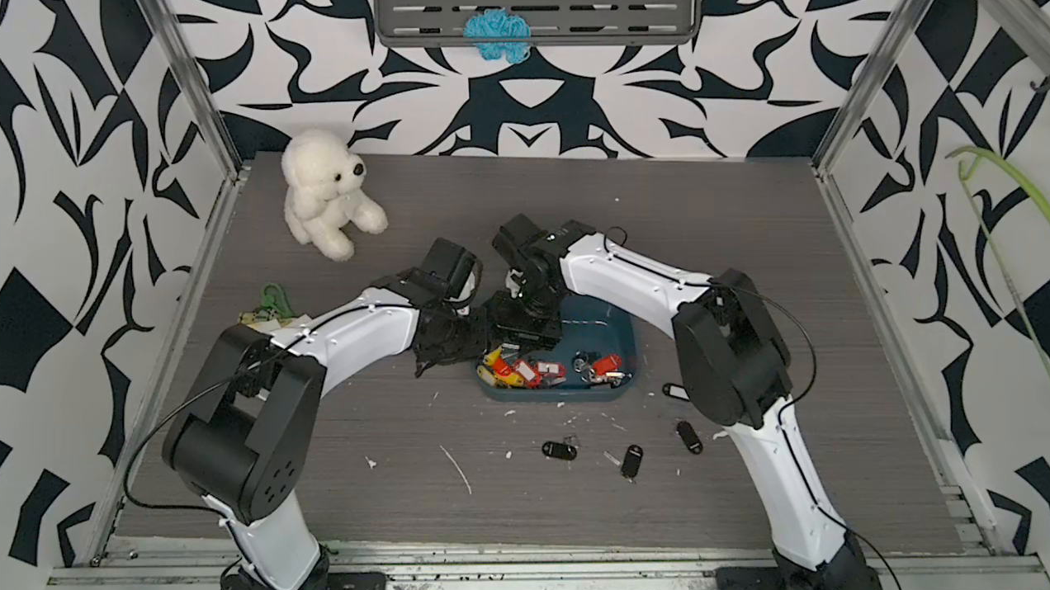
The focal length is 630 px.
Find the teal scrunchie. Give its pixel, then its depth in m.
(498, 25), 0.924 m
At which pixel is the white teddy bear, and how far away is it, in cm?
(323, 178), 95.5 cm
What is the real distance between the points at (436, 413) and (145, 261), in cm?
52.3
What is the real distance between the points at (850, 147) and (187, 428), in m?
1.198
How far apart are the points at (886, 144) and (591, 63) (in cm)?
53.3
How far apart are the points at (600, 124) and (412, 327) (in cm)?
68.6
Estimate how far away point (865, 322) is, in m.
1.011
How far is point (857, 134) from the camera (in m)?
1.182
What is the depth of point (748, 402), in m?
0.593
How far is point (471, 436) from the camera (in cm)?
89.4
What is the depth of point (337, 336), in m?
0.555
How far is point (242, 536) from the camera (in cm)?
54.0
